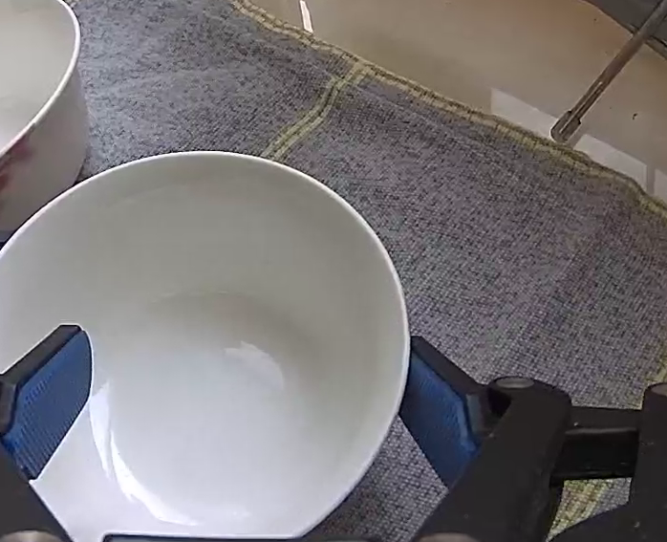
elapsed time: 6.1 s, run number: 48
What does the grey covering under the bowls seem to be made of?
It seems to be woven fabric.
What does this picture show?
A gripper with blue pads is around a white bowl on a grey cloth with yellow-green lines, with part of another bowl at the left.
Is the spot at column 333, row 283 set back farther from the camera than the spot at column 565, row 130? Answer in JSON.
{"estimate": false}
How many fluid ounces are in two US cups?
Two US cups hold 16 US fluid ounces.
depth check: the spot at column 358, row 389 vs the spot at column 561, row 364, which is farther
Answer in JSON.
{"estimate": "spot at column 561, row 364"}
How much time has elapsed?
6.1 seconds
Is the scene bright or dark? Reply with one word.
Bright
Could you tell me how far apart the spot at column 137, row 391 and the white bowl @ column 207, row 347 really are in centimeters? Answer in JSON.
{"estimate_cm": 2.1}
